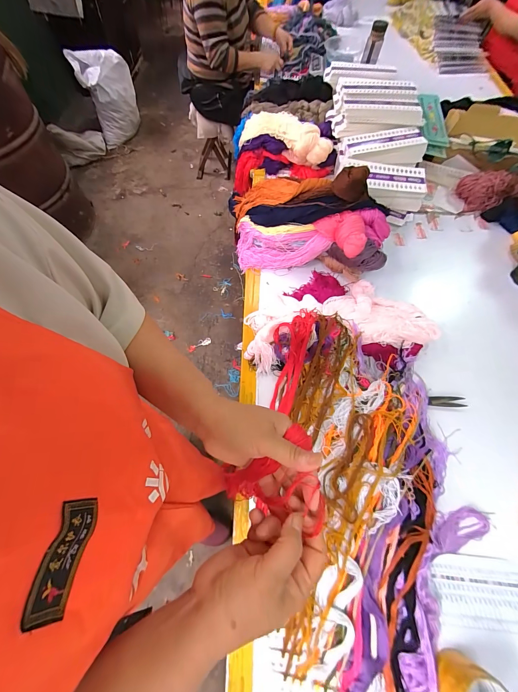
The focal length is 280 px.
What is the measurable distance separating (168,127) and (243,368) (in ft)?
8.196

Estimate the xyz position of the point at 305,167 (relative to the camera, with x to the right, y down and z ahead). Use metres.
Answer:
(0.170, -0.673, 0.995)

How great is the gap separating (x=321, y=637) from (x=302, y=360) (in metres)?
0.494

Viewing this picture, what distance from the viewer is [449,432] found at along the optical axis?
70.8 centimetres

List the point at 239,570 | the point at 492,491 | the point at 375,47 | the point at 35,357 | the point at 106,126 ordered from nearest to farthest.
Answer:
the point at 35,357
the point at 239,570
the point at 492,491
the point at 375,47
the point at 106,126

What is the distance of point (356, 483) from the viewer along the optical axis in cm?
58.7

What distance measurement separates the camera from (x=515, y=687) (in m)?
0.545

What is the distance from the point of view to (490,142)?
0.992 m

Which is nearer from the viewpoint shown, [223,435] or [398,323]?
[223,435]

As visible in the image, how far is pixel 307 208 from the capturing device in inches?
28.90

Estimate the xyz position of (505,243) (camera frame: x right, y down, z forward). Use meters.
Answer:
(0.831, -0.359, 0.979)

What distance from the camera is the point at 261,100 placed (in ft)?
3.511

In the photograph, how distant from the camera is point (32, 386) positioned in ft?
0.544

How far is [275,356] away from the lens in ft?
2.358

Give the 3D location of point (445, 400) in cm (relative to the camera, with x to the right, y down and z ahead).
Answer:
(45.2, 12.4, 72.8)

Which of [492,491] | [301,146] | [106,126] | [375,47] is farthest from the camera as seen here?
[106,126]

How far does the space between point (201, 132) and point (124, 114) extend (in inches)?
29.13

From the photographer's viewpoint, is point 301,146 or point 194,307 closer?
point 301,146

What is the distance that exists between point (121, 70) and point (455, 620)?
3024 mm

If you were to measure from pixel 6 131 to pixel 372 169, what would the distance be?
155.0cm

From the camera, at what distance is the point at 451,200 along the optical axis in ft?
3.515

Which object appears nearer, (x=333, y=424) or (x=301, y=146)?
(x=333, y=424)

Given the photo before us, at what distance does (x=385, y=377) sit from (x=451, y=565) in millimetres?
372
